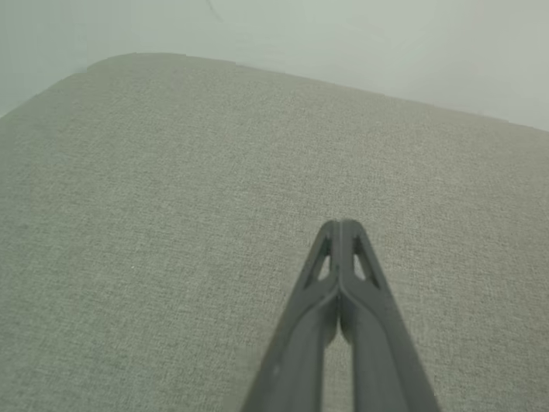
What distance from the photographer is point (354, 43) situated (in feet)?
1.799

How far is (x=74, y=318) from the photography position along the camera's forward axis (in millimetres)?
196

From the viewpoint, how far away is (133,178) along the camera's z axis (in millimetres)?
267

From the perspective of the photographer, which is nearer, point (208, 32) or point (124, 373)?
point (124, 373)

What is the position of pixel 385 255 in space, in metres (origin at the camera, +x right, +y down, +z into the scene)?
(0.067, 0.030, 0.224)

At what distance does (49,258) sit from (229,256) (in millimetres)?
94

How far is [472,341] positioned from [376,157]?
15.7 cm

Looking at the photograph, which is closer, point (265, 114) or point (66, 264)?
point (66, 264)

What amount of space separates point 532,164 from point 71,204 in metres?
0.363

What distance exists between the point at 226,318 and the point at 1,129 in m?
0.257

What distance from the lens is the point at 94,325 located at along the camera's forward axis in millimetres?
193

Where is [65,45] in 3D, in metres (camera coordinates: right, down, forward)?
(-0.337, -0.261, 0.655)

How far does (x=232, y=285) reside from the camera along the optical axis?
0.209 meters

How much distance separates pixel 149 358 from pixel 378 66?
0.519m

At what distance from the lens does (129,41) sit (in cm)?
62.9

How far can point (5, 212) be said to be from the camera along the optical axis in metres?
0.246

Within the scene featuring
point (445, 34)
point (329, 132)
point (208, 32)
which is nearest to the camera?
point (329, 132)

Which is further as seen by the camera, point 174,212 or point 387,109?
point 387,109

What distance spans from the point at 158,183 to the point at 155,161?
1.00 inches

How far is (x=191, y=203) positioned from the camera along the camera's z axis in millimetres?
251

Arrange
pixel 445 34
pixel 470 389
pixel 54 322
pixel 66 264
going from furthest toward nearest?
pixel 445 34, pixel 66 264, pixel 54 322, pixel 470 389

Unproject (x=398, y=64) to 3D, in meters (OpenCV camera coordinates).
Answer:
(0.188, -0.217, 0.552)

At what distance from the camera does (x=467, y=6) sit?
1.579 feet
